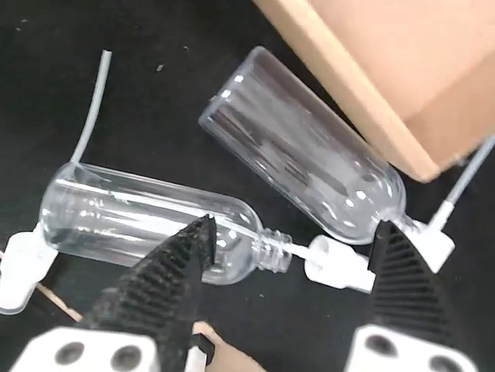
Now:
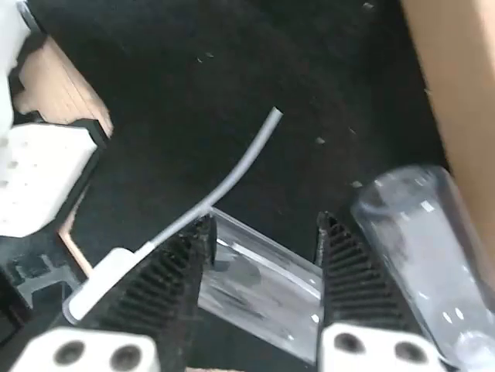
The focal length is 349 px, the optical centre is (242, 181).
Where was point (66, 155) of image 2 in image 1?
out of view
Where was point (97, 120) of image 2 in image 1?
out of view
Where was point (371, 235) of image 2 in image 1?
[219, 137]
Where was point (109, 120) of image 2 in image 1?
out of view
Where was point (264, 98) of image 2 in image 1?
[91, 44]
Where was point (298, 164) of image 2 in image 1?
[150, 98]
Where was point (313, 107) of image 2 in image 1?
[140, 36]
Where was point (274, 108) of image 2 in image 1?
[104, 51]
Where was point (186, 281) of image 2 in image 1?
on the gripper
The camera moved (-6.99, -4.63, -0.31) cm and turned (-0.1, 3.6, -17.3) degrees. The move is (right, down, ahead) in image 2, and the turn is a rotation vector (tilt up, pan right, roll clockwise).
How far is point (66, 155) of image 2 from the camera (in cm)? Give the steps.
Match in image 1: out of view, so can't triangulate
Depth by eye: about 16.6 cm
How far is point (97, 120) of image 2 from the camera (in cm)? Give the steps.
Match in image 1: out of view, so can't triangulate
Depth by eye: about 17.2 cm
